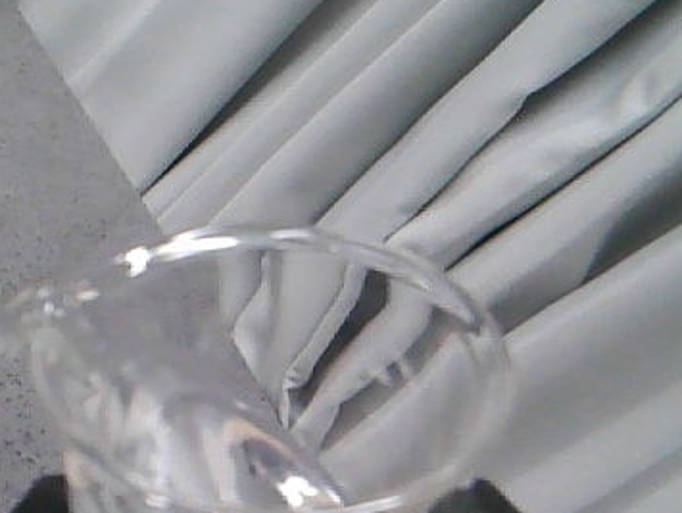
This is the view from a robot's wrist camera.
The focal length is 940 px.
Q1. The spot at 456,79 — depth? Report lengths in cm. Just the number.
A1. 58.6

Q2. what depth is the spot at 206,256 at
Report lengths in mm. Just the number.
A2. 133

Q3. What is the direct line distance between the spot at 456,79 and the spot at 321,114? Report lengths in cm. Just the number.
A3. 8.5

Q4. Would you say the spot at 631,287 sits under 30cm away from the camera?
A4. Nope.

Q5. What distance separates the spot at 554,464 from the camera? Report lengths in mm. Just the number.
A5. 586

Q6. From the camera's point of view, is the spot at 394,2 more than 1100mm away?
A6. Nope.

